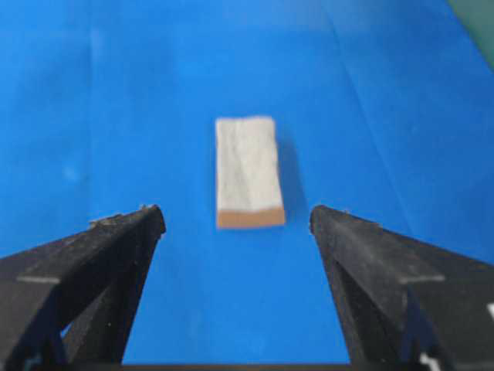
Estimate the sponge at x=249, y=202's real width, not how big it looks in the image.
0.052 m.
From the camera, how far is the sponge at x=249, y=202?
0.417 m.
